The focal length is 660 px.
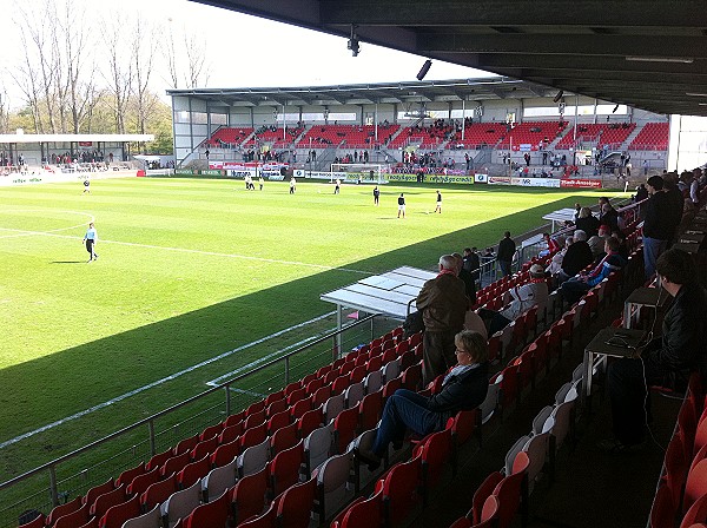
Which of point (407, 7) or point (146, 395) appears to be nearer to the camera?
point (407, 7)

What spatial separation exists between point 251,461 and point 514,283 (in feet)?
26.6

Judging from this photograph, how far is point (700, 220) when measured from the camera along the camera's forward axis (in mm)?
12430

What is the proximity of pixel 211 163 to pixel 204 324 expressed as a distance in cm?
5851

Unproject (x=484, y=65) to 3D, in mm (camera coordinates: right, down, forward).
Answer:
(2222, -3358, 11156)

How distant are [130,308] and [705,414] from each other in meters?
14.1

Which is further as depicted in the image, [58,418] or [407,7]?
[58,418]

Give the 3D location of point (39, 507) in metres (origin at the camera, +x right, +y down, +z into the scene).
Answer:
(-3.61, 2.79, 7.57)

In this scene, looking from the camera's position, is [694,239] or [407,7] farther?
[694,239]

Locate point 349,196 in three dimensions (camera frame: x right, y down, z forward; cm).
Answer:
(-27, -442, 4303)

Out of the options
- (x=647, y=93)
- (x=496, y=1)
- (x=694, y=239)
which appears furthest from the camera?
(x=647, y=93)

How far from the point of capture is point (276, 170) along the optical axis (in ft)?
205

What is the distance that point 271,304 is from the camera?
16.2 metres

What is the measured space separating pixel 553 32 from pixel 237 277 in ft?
42.2

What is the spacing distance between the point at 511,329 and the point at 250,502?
14.4ft

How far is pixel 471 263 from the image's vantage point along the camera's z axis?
14750 mm

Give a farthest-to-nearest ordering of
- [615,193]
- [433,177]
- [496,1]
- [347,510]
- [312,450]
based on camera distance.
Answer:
[433,177] > [615,193] > [496,1] > [312,450] > [347,510]

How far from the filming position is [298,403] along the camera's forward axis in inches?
299

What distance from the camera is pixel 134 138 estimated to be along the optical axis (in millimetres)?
69625

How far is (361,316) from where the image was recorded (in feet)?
43.3

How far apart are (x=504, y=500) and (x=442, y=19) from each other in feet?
17.5

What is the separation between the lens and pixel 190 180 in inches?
2282

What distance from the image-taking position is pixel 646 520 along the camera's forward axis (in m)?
4.47
